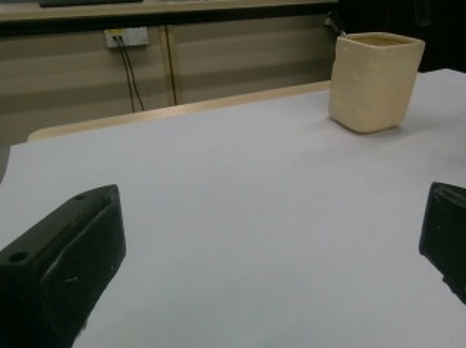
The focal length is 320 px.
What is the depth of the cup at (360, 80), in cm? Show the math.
Actual size: about 9.6 cm
Endpoints: (332, 76), (412, 88)
Size in the image = sqrt((412 - 332)^2 + (88 - 76)^2) = 81 px
Distance from the camera = focal length * actual size / size in the image = 320 * 9.6 / 81 = 37.9 cm
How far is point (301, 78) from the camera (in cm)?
184.3
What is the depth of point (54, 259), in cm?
6.3
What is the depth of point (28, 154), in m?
0.379
